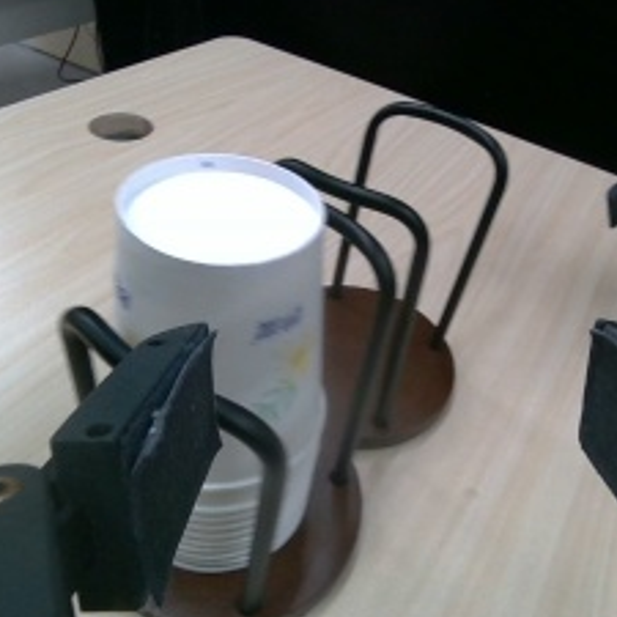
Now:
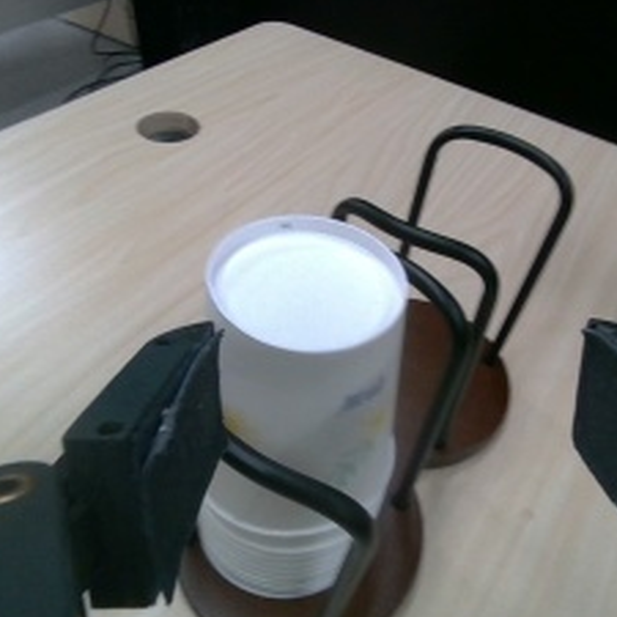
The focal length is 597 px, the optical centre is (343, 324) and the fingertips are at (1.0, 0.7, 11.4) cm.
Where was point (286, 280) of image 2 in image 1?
[202, 208]
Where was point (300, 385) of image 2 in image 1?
[209, 305]
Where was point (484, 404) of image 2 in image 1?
[428, 387]
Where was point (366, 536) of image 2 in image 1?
[278, 464]
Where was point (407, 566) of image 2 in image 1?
[344, 542]
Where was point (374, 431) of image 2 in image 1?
[296, 372]
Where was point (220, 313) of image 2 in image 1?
[129, 233]
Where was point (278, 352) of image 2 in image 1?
[184, 265]
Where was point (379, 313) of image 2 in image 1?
[295, 236]
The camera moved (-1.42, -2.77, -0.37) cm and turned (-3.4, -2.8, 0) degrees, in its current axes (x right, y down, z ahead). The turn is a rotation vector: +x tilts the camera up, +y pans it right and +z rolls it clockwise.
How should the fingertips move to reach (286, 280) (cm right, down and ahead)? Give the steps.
In image 1: (202, 208)
Lens distortion: small
Without the rotation = (202, 208) rotated by (3.4, 2.8, 0) degrees = (231, 172)
Shift in y = 172 - 280 = -108 px
Pixels from centre = 172 - 324 = -152 px
Depth = (focal length · move down - pixels from centre · move ahead) / shift = (597 · (-2.77) - (-152) · (-0.37)) / (-108) = (-1653.69 - 56.24) / (-108) = -1709.93 / (-108) = 15.8 cm
Right of the camera = (x - centre x) · depth / focal length = (286 - 343) · 15.8 / 597 = -1.5 cm
Down from the camera = (y - centre y) · depth / focal length = (280 - 324) · 15.8 / 597 = -1.2 cm
From the fingertips = (right, down, depth) - fingertips = (-1.5, -1.2, 15.8) - (1.0, 0.7, 11.4) = (-2.5, -1.9, 4.4) cm
If I closed now, would that point be between the fingertips? no
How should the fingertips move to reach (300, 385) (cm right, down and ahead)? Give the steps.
In image 1: (209, 305)
Lens distortion: small
Without the rotation = (209, 305) rotated by (3.4, 2.8, 0) degrees = (239, 270)
Shift in y = 270 - 385 = -115 px
Pixels from centre = 270 - 324 = -54 px
Depth = (focal length · move down - pixels from centre · move ahead) / shift = (597 · (-2.77) - (-54) · (-0.37)) / (-115) = (-1653.69 - 19.98) / (-115) = -1673.67 / (-115) = 14.6 cm
Right of the camera = (x - centre x) · depth / focal length = (300 - 343) · 14.6 / 597 = -1.1 cm
Down from the camera = (y - centre y) · depth / focal length = (385 - 324) · 14.6 / 597 = 1.5 cm
From the fingertips = (right, down, depth) - fingertips = (-1.1, 1.5, 14.6) - (1.0, 0.7, 11.4) = (-2.1, 0.8, 3.2) cm
If I closed now, would that point be between the fingertips? no
